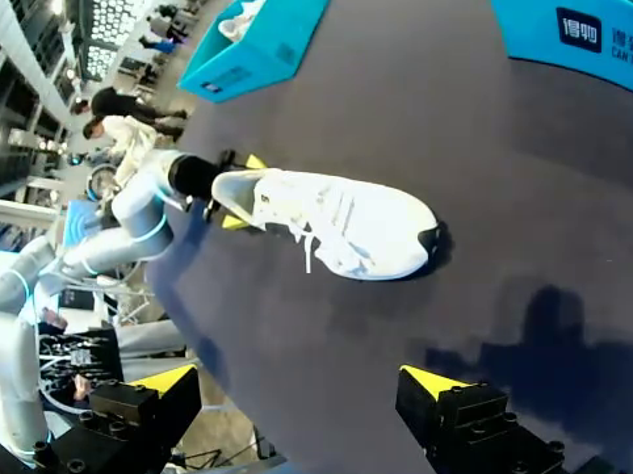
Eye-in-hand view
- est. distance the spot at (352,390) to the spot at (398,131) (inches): 12.9
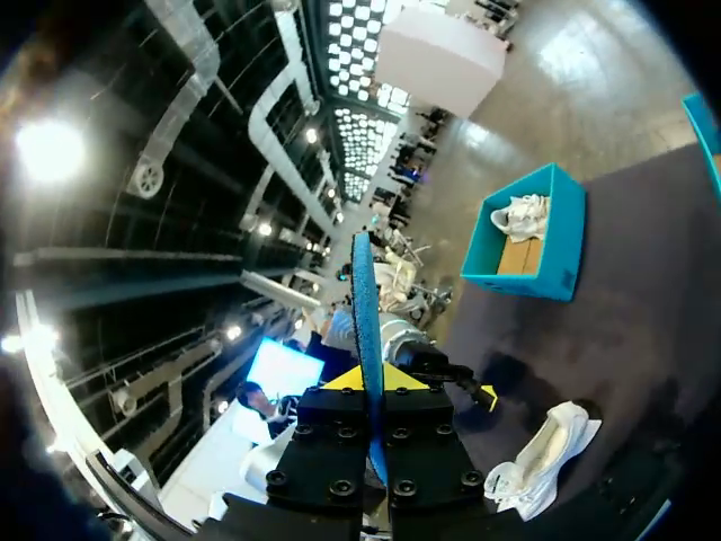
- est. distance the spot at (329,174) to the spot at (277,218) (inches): 88.2
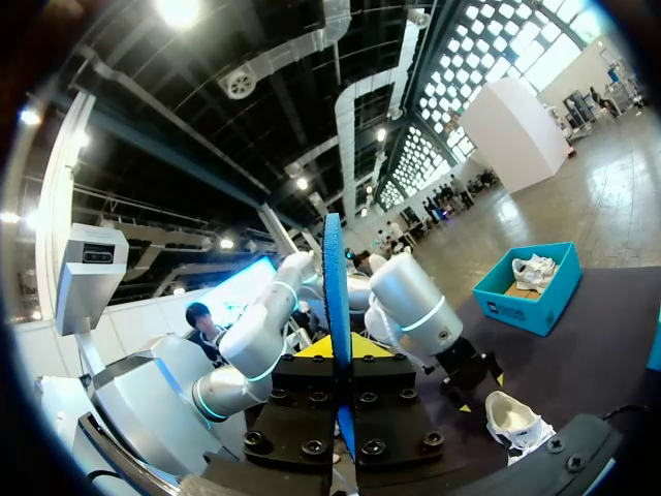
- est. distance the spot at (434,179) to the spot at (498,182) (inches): 95.7
